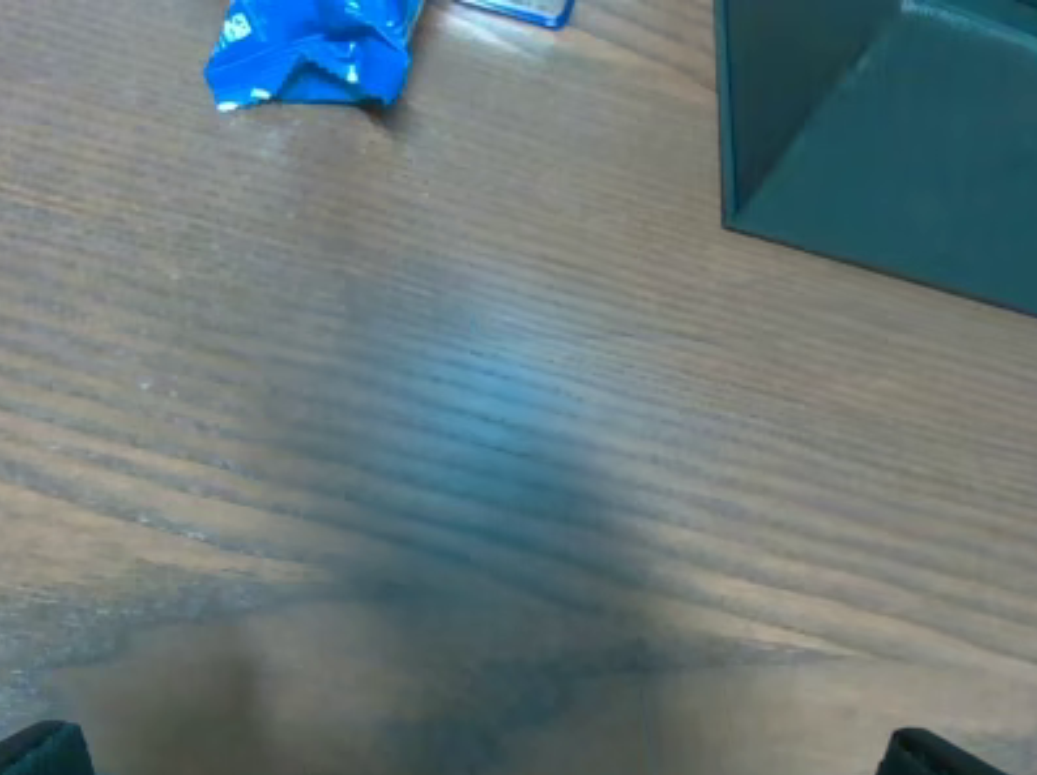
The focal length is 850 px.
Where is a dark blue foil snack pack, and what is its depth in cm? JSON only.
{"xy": [304, 50], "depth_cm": 22.9}
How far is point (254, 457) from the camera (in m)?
0.189
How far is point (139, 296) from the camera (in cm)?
19.9
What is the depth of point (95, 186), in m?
0.208
